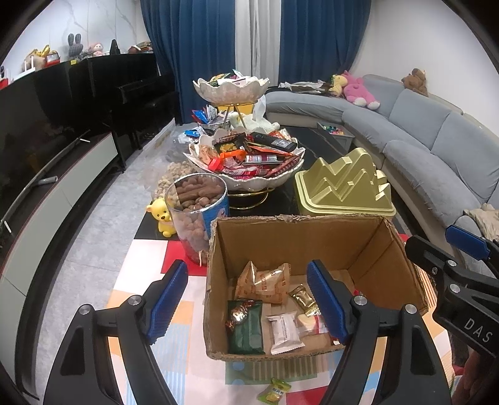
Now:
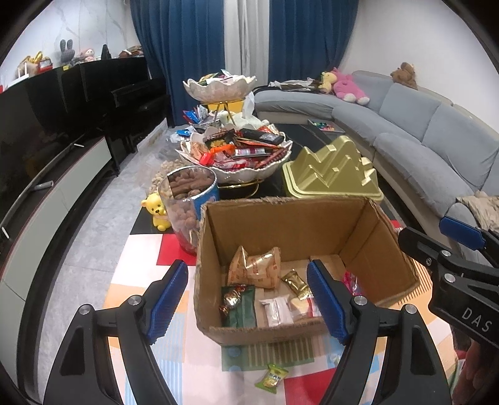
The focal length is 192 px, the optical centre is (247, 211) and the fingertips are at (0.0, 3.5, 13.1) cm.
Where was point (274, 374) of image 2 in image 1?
[277, 389]
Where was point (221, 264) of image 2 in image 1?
[228, 278]
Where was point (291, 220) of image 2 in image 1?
[304, 238]
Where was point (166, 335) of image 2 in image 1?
[167, 338]
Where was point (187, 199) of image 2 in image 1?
[195, 211]
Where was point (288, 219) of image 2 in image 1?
[301, 237]
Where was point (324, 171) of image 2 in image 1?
[338, 184]
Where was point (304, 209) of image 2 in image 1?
[318, 228]
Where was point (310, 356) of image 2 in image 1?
[313, 372]
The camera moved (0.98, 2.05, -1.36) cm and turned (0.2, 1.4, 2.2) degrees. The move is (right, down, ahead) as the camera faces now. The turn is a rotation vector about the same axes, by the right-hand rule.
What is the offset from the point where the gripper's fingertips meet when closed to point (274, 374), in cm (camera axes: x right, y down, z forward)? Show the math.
Match in image 1: (277, 389)
Lens distortion: too large to triangulate
Depth ≈ 18.4 cm
Right of the camera ≈ 3.6 cm
Down from the camera ≈ 21.6 cm
From the fingertips = (right, down, depth) - fingertips = (3.6, 21.6, 18.4) - (0.0, 3.5, 13.1) = (3.6, 18.1, 5.3) cm
Between the fingers? no
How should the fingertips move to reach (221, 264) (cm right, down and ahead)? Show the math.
Match in image 1: (228, 278)
Lens distortion: small
Without the rotation = (228, 278) rotated by (-0.2, -1.4, -2.2) degrees = (226, 280)
Disparity in y = 280 - 264 = 16 px
Pixels from centre = 280 - 211 = 69 px
Depth = (focal length * move down - pixels from centre * move ahead) / disparity = (192 * 2.05 - 69 * (-1.36)) / 16 = (393.6 - (-93.84)) / 16 = 487.44 / 16 = 30.5 cm
Right of the camera ≈ -4.2 cm
Down from the camera ≈ 8.7 cm
From the fingertips = (right, down, depth) - fingertips = (-4.2, 8.7, 30.5) - (0.0, 3.5, 13.1) = (-4.2, 5.2, 17.4) cm
Between the fingers? no
